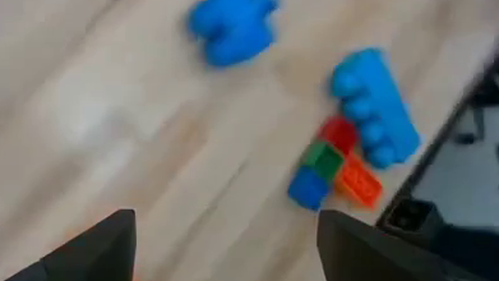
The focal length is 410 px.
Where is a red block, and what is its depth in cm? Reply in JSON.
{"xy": [338, 130], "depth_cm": 43.1}
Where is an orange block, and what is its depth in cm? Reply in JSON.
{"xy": [359, 185], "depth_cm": 44.5}
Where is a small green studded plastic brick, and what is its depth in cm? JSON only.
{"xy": [331, 160], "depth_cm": 42.5}
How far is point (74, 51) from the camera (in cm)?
33.5
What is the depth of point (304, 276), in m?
0.45
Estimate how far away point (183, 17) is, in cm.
37.1
